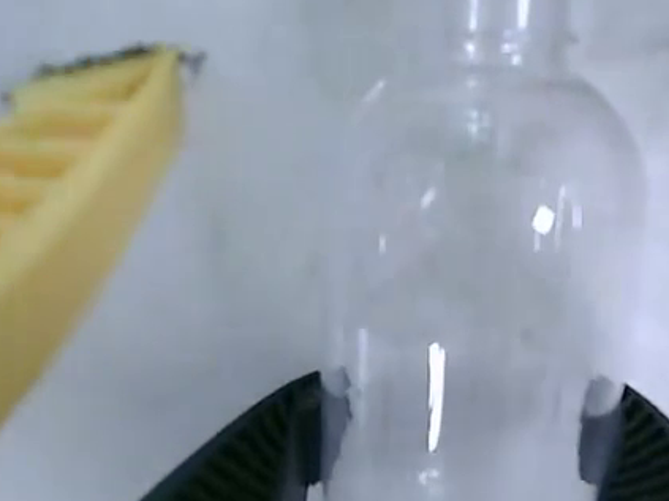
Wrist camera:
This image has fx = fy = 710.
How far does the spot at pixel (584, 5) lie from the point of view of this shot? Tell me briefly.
The spot at pixel (584, 5) lies at roughly 10.6 centimeters from the camera.
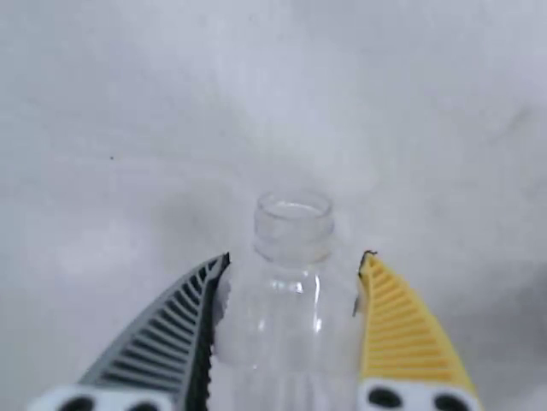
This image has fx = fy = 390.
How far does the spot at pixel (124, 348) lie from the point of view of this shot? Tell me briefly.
The spot at pixel (124, 348) lies at roughly 8.6 centimeters from the camera.
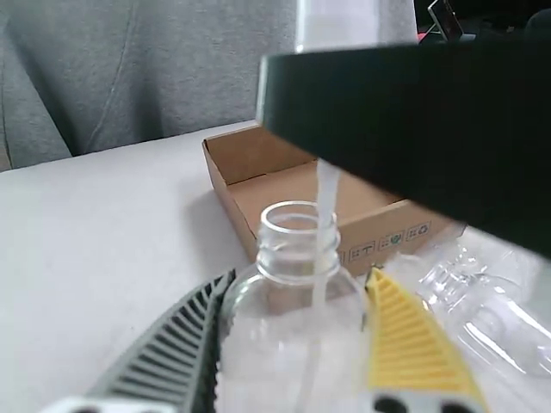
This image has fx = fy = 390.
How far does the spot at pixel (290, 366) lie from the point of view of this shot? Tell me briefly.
The spot at pixel (290, 366) lies at roughly 9.6 centimeters from the camera.
